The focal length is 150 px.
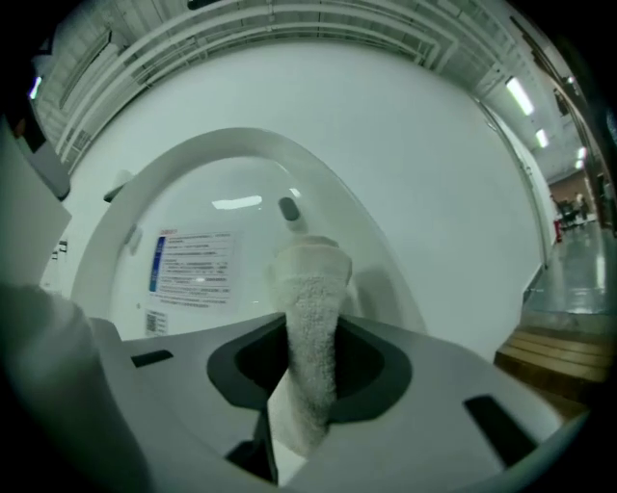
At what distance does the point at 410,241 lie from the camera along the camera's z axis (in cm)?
26.8

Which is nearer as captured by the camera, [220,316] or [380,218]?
[220,316]

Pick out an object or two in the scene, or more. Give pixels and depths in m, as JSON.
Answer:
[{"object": "cloth", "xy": [310, 317], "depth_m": 0.082}, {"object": "lid", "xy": [231, 193], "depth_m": 0.178}]

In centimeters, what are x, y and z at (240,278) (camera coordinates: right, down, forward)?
(-7.6, 4.1, 15.1)

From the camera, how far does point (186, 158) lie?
0.643ft

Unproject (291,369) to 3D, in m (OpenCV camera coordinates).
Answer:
(-0.011, 0.086, 0.079)

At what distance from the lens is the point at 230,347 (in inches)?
2.06

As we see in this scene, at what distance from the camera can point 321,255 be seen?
9.4 centimetres

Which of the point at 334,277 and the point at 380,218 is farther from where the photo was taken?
the point at 380,218

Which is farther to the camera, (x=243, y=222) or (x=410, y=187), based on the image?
(x=410, y=187)

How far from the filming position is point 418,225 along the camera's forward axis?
0.280 m

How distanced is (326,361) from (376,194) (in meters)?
0.314

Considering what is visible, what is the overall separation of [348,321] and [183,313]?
18.7 centimetres

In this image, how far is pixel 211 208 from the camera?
17.3 cm

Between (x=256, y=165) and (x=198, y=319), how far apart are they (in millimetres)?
221

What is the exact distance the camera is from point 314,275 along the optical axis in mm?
90

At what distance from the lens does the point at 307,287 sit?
0.088 metres

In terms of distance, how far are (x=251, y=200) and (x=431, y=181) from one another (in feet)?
1.505
